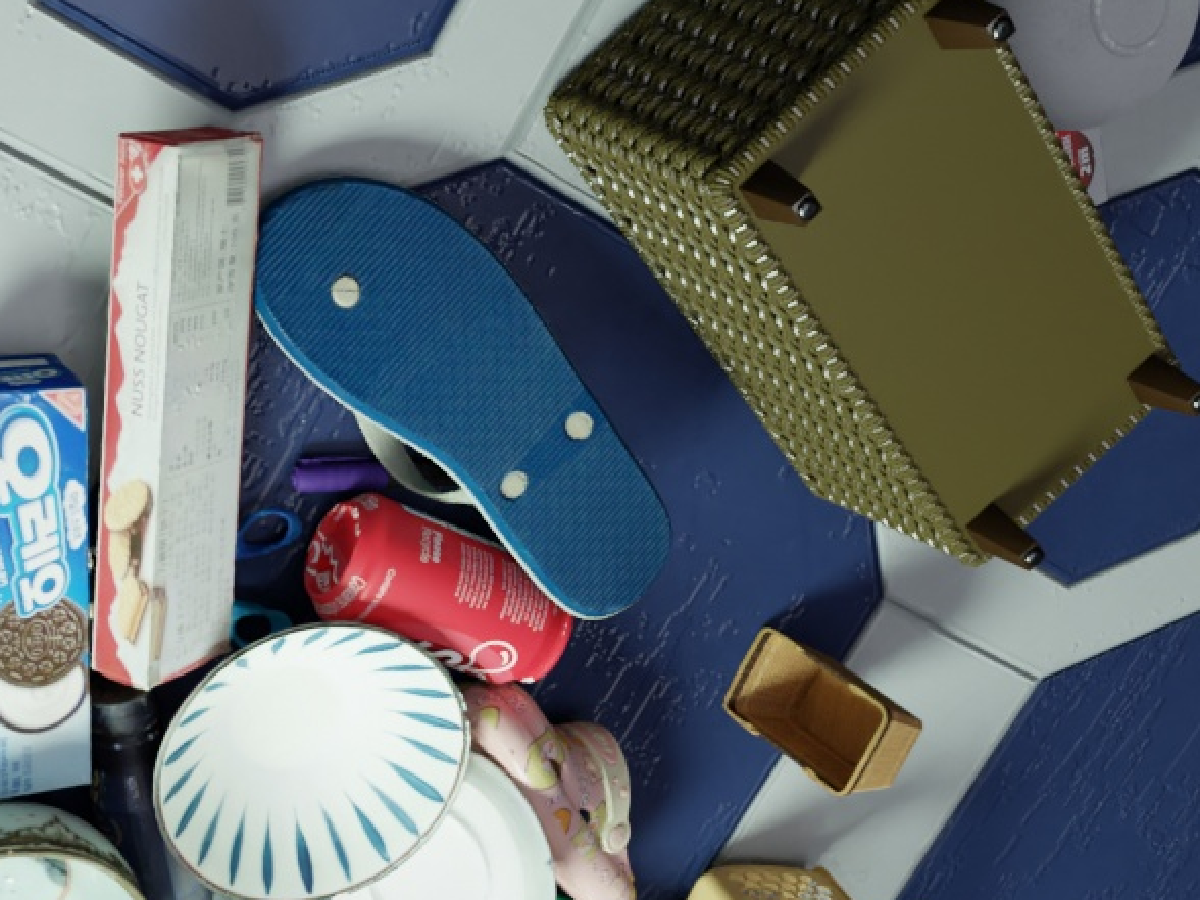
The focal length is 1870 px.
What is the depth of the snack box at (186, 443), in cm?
93.0
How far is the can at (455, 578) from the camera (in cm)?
103.9
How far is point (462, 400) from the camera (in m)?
0.972
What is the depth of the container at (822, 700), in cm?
116.4
